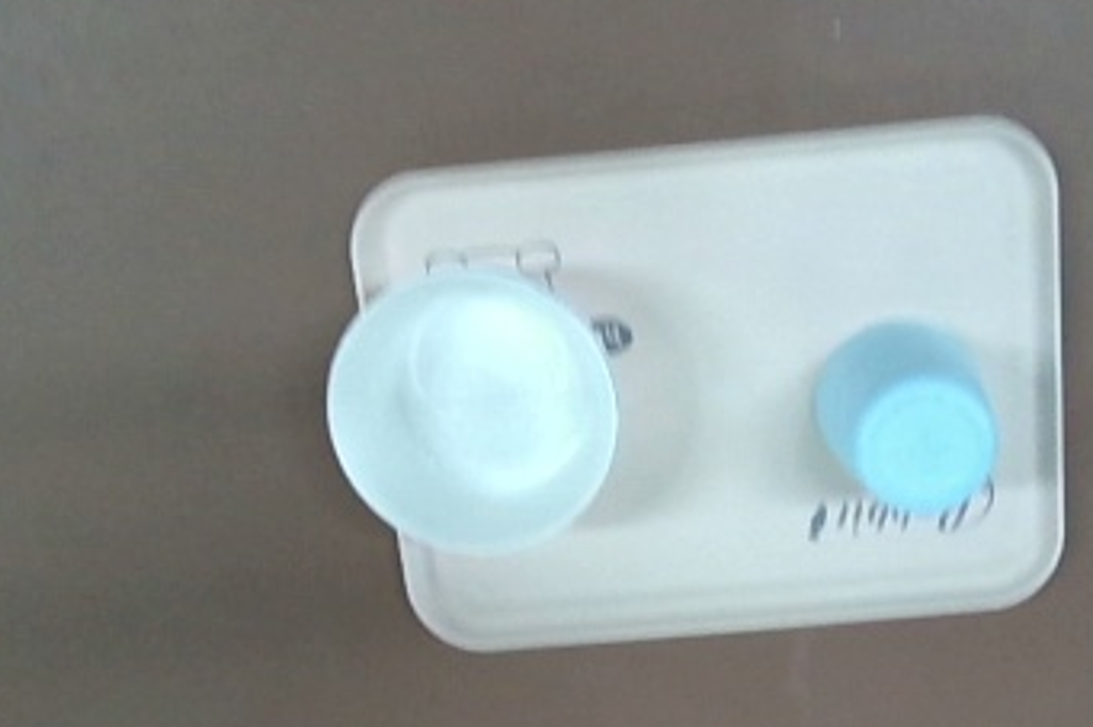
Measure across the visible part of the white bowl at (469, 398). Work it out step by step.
Physical size ≈ 11.9 cm
Opposite edges: (328, 411), (617, 411)
Apparent size = 617 - 328 = 289 px
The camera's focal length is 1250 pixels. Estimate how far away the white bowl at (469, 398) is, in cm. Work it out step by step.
Depth = focal length × physical size / apparent size = 1250 × 11.9 / 289 = 51.5 cm
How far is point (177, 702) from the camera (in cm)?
60.5
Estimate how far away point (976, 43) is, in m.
0.519
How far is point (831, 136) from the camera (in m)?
0.528
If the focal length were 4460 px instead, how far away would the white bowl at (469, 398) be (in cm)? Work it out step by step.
Depth = focal length × physical size / apparent size = 4460 × 11.9 / 289 = 183.6 cm
